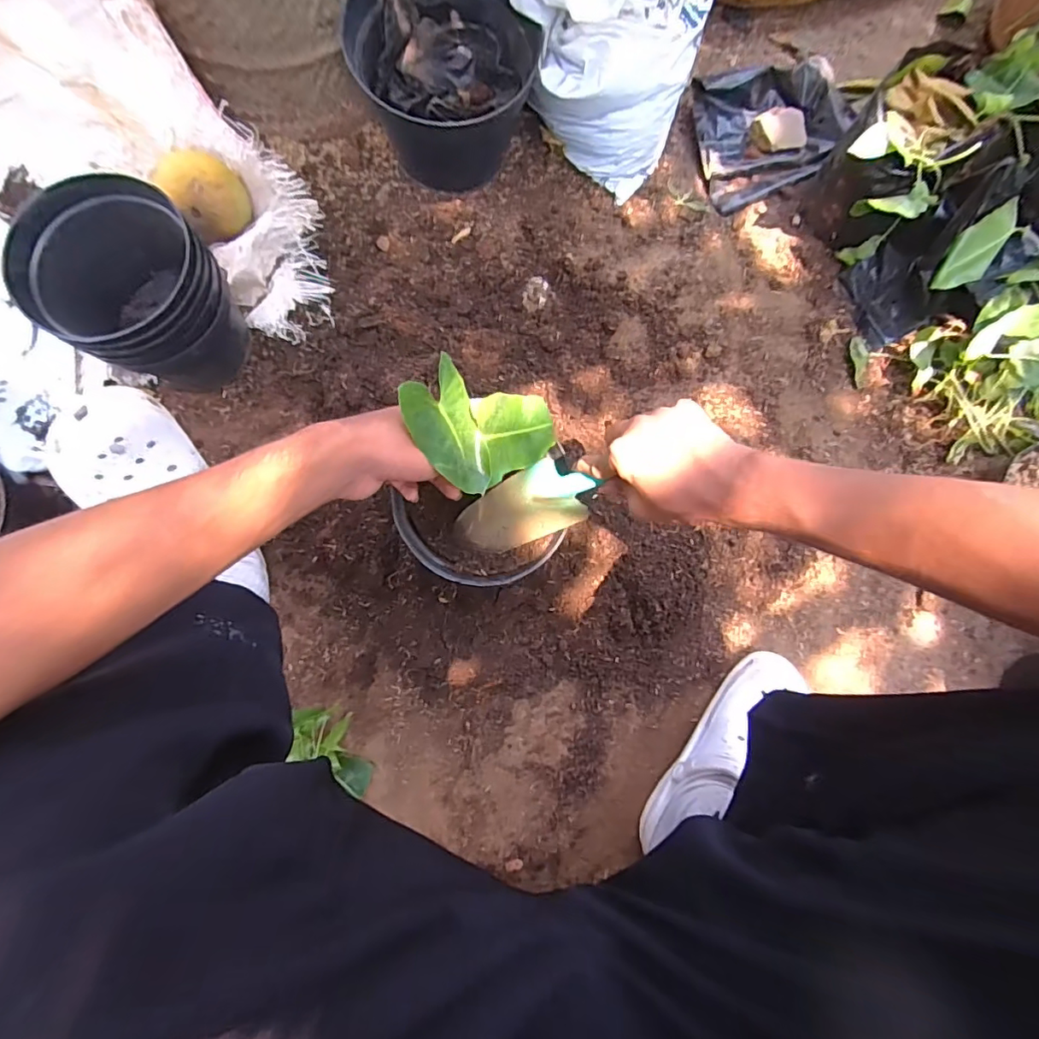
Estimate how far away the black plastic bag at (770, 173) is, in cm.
75.7
